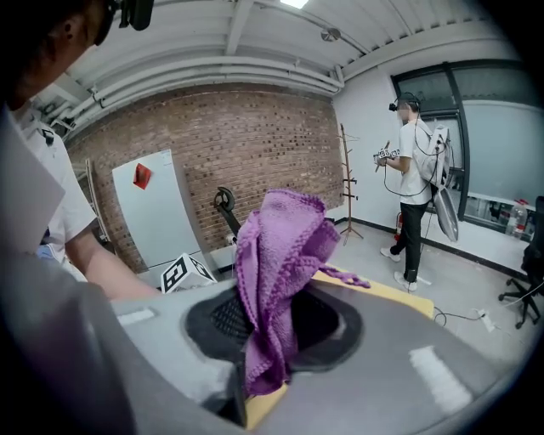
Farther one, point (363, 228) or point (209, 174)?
point (363, 228)

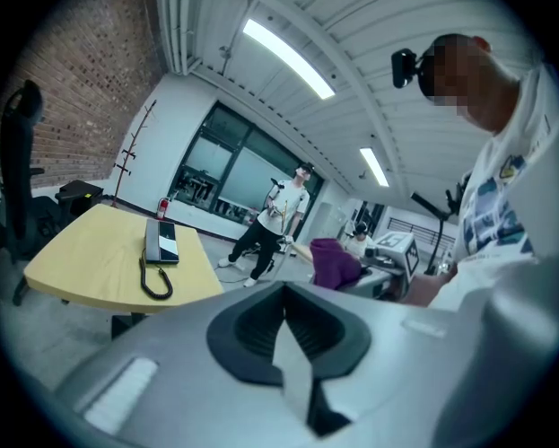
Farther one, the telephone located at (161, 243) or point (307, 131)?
point (307, 131)

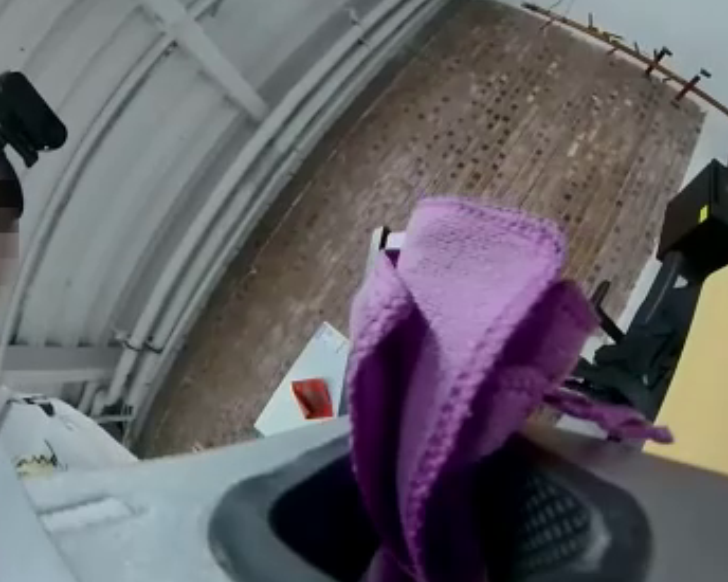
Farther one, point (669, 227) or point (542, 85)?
point (542, 85)

